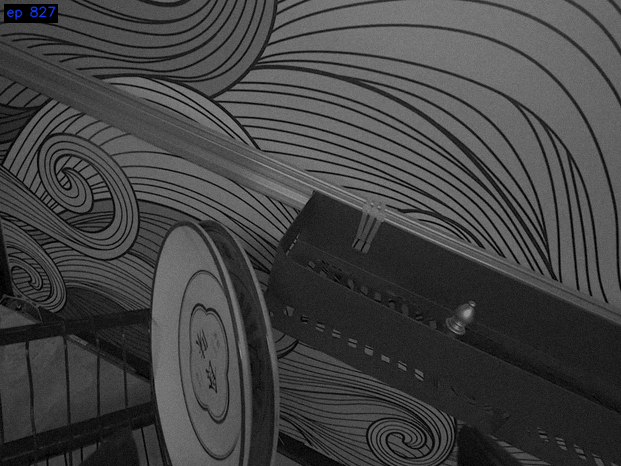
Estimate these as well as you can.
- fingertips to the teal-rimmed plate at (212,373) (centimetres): 17.8
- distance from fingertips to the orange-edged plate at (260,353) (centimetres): 9.8
